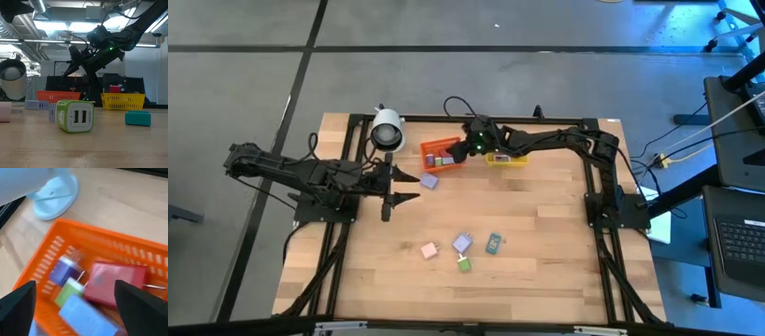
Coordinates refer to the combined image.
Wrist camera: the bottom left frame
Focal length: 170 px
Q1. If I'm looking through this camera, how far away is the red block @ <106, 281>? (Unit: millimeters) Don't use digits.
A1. one hundred seventy-two millimetres

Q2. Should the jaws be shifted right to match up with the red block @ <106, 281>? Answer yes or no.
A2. yes

